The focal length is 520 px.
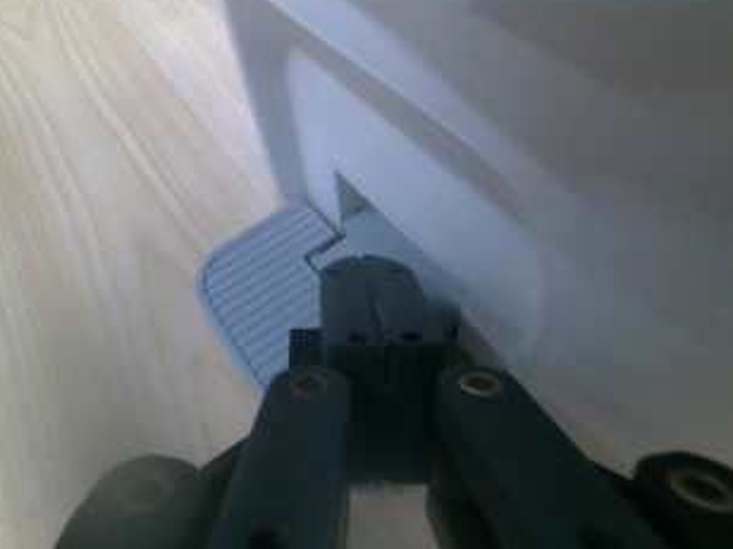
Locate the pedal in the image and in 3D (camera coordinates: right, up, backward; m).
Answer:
(259, 297), at (-0.027, -0.006, -0.129)

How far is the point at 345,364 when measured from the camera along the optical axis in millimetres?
80

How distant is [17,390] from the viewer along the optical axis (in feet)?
0.40

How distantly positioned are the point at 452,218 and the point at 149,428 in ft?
0.27

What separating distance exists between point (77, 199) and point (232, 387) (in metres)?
0.09

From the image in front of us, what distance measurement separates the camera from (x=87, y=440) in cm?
11.5

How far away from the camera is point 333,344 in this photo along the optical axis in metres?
0.08

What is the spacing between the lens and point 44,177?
16.2 centimetres

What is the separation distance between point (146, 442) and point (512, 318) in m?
0.09

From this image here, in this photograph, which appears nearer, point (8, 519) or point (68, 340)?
point (8, 519)

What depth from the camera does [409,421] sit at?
0.263ft

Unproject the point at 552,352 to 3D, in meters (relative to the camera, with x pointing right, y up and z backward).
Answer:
(0.027, -0.011, -0.080)

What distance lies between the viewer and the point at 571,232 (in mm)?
74

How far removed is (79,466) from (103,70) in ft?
0.50

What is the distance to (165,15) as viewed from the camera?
8.40 inches

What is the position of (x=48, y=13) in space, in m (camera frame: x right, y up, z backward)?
(-0.143, 0.118, -0.219)

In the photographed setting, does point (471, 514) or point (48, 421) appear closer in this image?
point (471, 514)

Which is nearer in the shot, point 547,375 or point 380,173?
point 547,375
